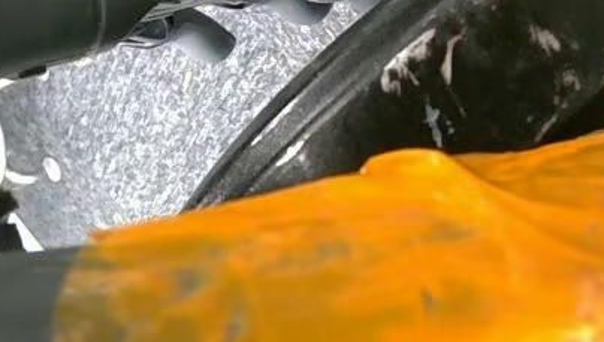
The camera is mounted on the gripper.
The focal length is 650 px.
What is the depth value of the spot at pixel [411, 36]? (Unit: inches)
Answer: About 2.7 inches
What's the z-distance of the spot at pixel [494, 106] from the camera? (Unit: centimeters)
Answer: About 6.6 centimeters
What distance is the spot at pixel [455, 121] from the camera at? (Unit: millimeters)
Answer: About 66 millimeters
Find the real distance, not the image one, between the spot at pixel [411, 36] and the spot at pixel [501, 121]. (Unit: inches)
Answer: About 0.5 inches
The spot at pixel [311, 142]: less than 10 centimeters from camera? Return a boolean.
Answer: True
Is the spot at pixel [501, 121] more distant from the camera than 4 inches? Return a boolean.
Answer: False
